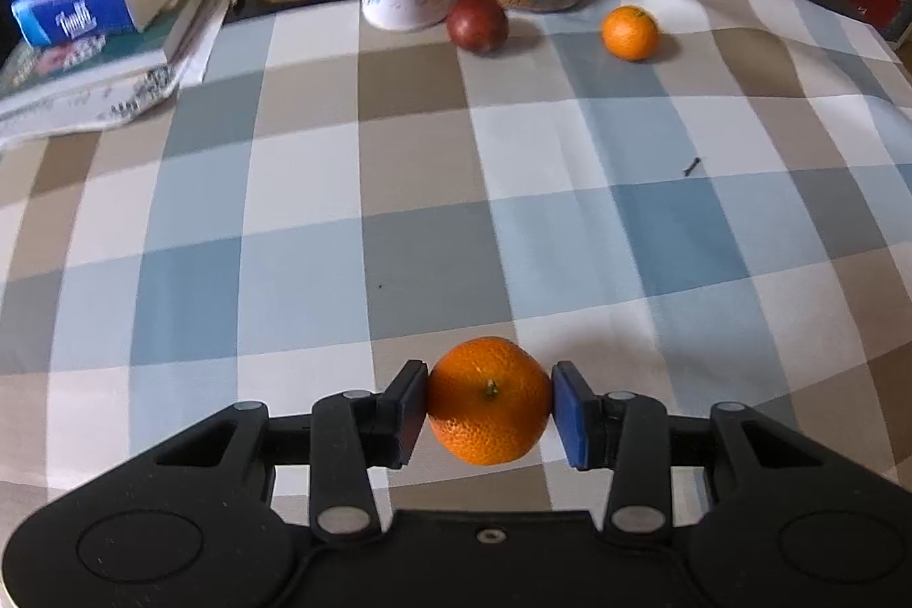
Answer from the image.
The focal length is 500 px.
(1) Compared with the tangerine at (487, 392), does the dark red fruit at (476, 23) need the focus ring turned more toward minimum focus?
Solution: No.
(2) Using a depth slice that isolates whichever of the dark red fruit at (476, 23) and the tangerine at (487, 392) is nearer, would the slice exclude the tangerine at (487, 392)?
Solution: No.
